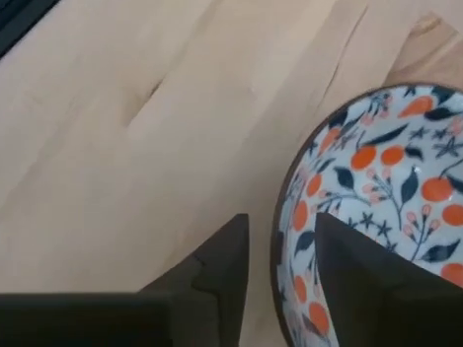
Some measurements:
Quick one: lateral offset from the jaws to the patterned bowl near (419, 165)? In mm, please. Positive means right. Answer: +59
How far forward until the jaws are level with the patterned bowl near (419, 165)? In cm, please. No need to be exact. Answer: 3
